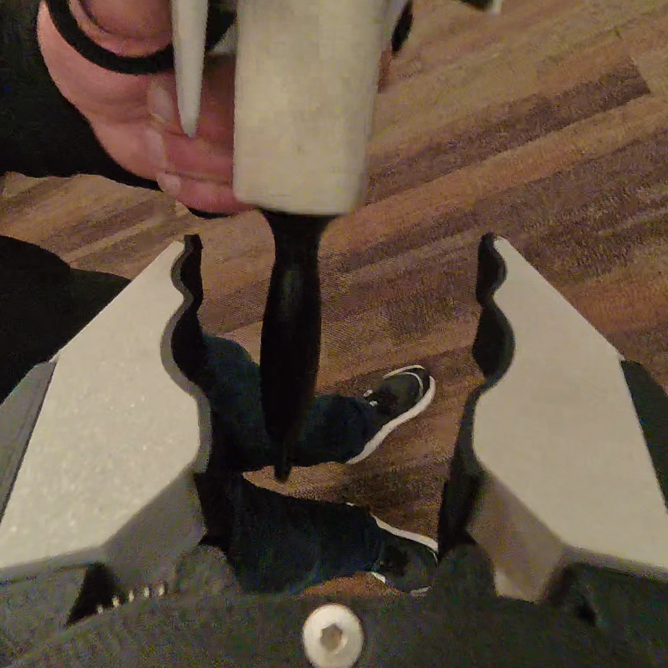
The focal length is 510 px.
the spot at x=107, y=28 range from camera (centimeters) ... 11.9
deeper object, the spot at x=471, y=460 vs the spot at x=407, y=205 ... spot at x=407, y=205
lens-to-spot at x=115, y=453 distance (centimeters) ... 7.4
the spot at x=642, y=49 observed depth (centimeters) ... 128.5
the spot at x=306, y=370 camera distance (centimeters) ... 12.9
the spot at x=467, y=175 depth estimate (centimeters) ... 141.0
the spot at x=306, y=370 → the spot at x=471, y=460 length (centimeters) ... 6.2
